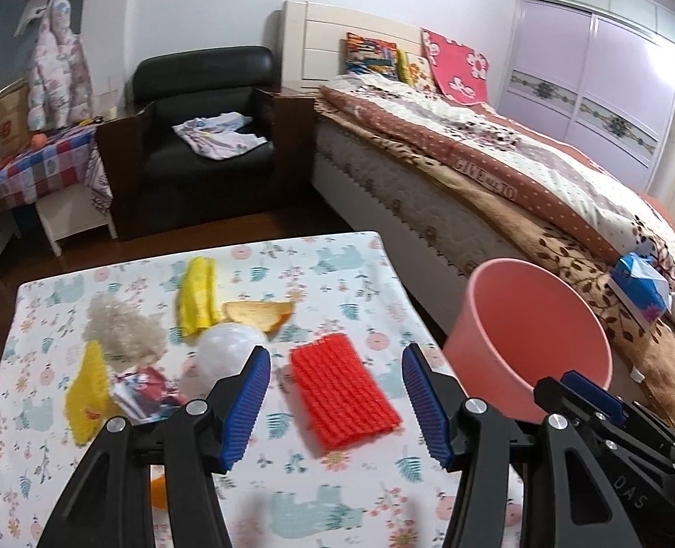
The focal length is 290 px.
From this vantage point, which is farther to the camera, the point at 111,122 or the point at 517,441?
the point at 111,122

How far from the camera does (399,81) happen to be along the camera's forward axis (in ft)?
4.85

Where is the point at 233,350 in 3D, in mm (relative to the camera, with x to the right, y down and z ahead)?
(-74, 54, 194)

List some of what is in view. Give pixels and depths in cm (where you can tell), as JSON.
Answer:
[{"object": "floral-cloth table", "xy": [340, 515], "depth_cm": 15.2}, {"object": "blue tissue pack", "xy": [639, 288]}, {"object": "white plastic bag", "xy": [229, 349], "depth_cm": 19.3}, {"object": "bin", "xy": [520, 326], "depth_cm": 38.5}, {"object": "black armchair", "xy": [208, 137], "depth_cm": 101.0}, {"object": "bed", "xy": [506, 184], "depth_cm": 56.0}]

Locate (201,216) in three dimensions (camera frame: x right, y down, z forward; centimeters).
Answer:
(-59.6, -25.3, 116.4)

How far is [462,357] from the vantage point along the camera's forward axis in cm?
28.4

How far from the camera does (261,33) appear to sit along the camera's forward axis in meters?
1.27

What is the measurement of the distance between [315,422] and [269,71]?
1.74 metres

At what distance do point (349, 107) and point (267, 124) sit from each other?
364mm

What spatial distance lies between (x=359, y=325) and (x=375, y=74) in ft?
5.41

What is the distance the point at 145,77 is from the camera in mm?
1024

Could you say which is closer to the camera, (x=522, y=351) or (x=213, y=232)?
(x=522, y=351)

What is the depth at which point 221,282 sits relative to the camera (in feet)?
1.01

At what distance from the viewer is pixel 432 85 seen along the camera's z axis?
65.04 inches

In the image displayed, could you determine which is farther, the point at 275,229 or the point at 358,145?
the point at 275,229

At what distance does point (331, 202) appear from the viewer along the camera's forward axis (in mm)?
1233

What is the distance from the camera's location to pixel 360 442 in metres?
0.20
